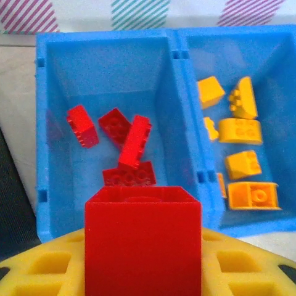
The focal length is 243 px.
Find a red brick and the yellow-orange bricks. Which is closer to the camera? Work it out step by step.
Red brick: pixel (142, 237), depth ~ 6.0 cm
Yellow-orange bricks: pixel (241, 132), depth ~ 34.2 cm
Depths: 6.0 < 34.2
Answer: red brick
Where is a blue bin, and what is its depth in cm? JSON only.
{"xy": [187, 123], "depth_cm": 23.9}
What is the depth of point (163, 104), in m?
0.319
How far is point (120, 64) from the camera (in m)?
0.298
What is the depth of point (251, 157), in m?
0.319
